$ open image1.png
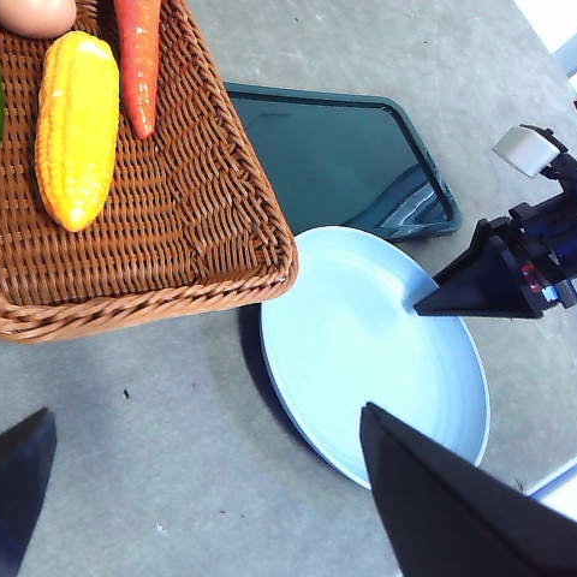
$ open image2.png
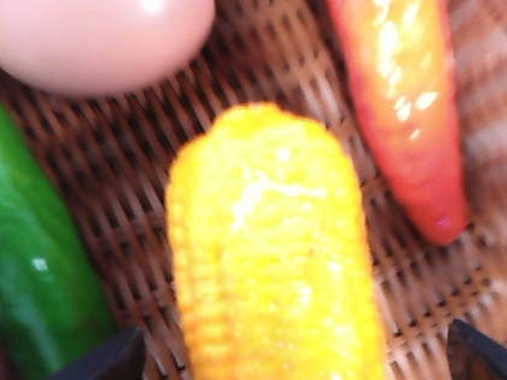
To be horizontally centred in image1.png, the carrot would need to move right.
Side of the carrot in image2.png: right.
